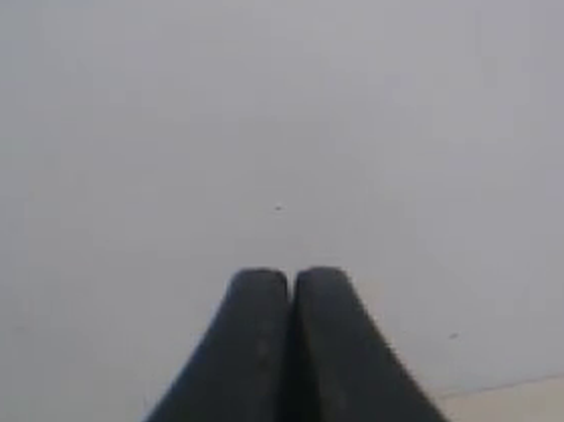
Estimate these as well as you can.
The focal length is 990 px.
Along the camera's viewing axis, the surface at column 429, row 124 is 68.0 cm out.
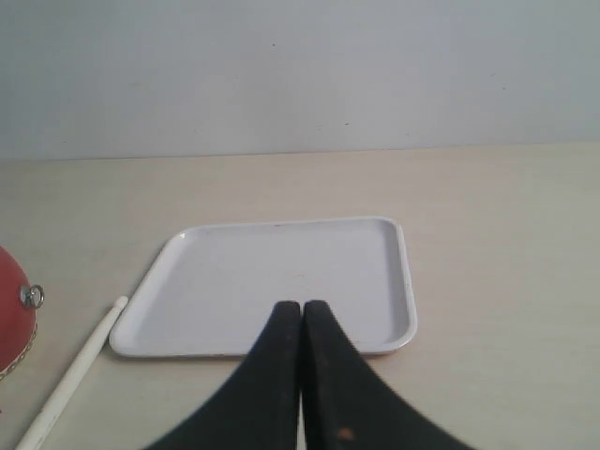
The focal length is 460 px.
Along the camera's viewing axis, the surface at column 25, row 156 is 85.2 cm out.
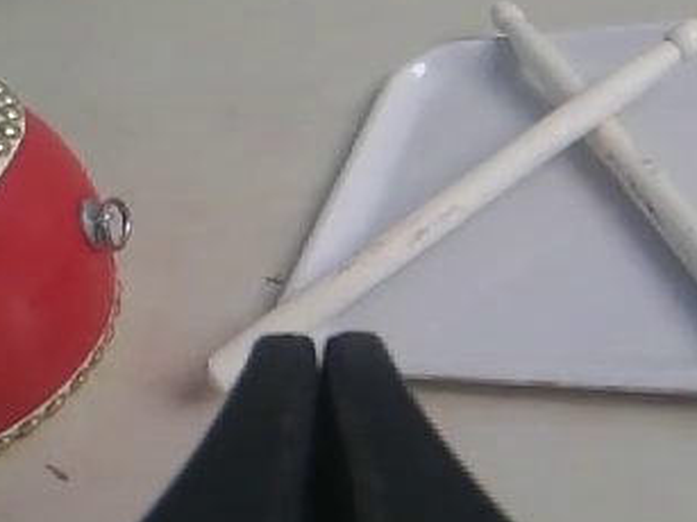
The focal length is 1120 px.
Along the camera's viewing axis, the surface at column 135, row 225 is 50.9 cm out.
